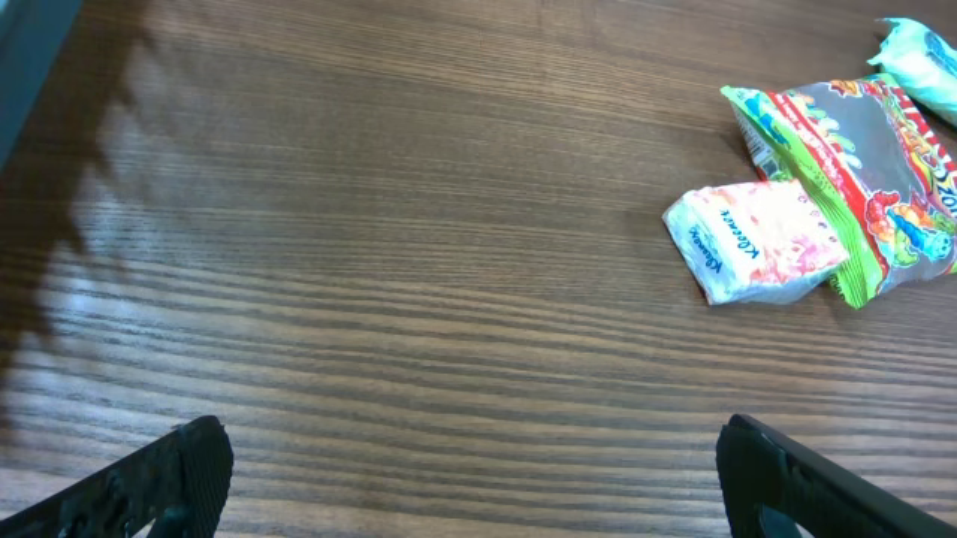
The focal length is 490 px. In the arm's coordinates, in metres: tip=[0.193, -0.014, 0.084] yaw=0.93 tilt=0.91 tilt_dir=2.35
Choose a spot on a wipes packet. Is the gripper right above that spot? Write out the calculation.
Wipes packet: at (918, 57)
Where the gripper would land: (424, 467)
Error right in the picture ≈ 0.318 m
Error up in the picture ≈ 0.265 m
Picture right, in the arm's axes = (cos(yaw), sin(yaw)) = (cos(0.93), sin(0.93)) = (0.598, 0.802)
Picture up, in the arm's axes = (-sin(yaw), cos(yaw)) = (-0.802, 0.598)
Move = error right × picture right + error up × picture up = 0.318 × (0.598, 0.802) + 0.265 × (-0.802, 0.598) = (-0.022, 0.414) m
Goal = tip + move = (0.193, -0.014) + (-0.022, 0.414) = (0.171, 0.400) m
Distance to move = √((-0.022)² + 0.414²) = 0.415 m
Lined up (within 0.02 m)? 0.415 ≥ 0.02, so no
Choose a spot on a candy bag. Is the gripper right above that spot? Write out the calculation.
Candy bag: at (839, 133)
Where the gripper would land: (424, 467)
Error right in the picture ≈ 0.205 m
Error up in the picture ≈ 0.167 m
Picture right, in the arm's axes = (cos(yaw), sin(yaw)) = (cos(0.93), sin(0.93)) = (0.598, 0.802)
Picture up, in the arm's axes = (-sin(yaw), cos(yaw)) = (-0.802, 0.598)
Move = error right × picture right + error up × picture up = 0.205 × (0.598, 0.802) + 0.167 × (-0.802, 0.598) = (-0.011, 0.264) m
Goal = tip + move = (0.193, -0.014) + (-0.011, 0.264) = (0.182, 0.250) m
Distance to move = √((-0.011)² + 0.264²) = 0.264 m
Lined up (within 0.02 m)? 0.264 ≥ 0.02, so no
